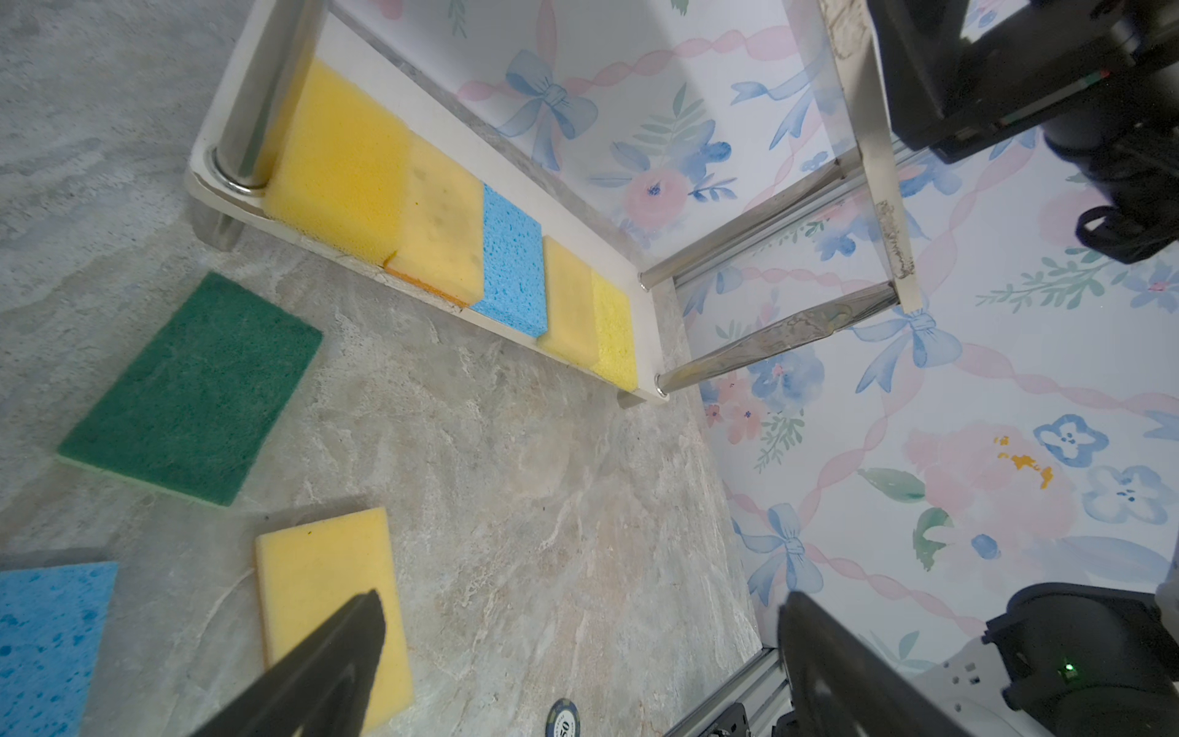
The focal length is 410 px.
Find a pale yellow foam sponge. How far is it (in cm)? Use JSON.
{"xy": [616, 366], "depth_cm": 45.5}
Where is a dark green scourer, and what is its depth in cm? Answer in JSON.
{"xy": [182, 421], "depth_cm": 22.0}
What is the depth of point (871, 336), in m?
0.727
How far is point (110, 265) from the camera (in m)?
0.232
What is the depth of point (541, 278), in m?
0.401
